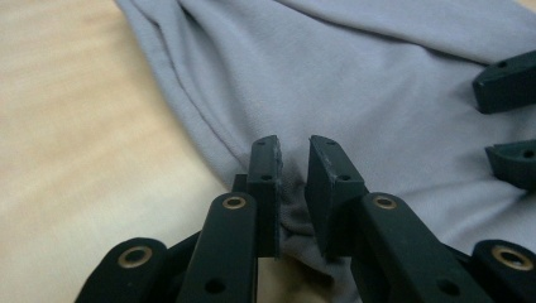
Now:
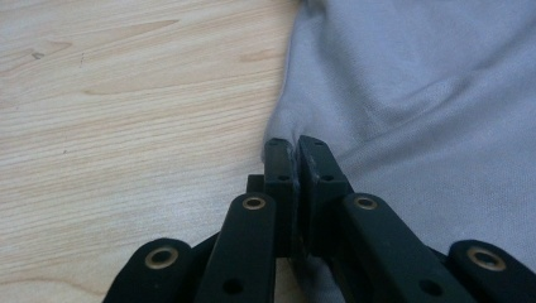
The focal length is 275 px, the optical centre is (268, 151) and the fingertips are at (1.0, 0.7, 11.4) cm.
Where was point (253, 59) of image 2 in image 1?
[96, 18]
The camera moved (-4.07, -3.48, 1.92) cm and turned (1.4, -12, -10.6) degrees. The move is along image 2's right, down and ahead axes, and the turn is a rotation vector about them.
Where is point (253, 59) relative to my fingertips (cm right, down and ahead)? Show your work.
Same point in image 1: (96, 18)
Lens distortion: small
Without the rotation = (96, 18) rotated by (-1.4, 12, 10.6) degrees = (192, 16)
Disparity in x = 192 − 253 = -61 px
Pixels from centre = 192 − 268 = -76 px
Depth = (focal length × move right − pixels from centre × move ahead) / disparity = (275 × (-4.07) − (-76) × 1.92) / (-61) = (-1119.25 − (-145.92)) / (-61) = -973.33 / (-61) = 16.0 cm
Right of the camera = (x − centre x) × depth / focal length = (253 − 268) × 16.0 / 275 = -0.9 cm
Down from the camera = (y − centre y) × depth / focal length = (59 − 151) × 16.0 / 275 = -5.4 cm
Offset = (right, down, depth) − fingertips = (-0.9, -5.4, 16.0) − (1.0, 0.7, 11.4) = (-1.9, -6.1, 4.6) cm
Between the fingers? no
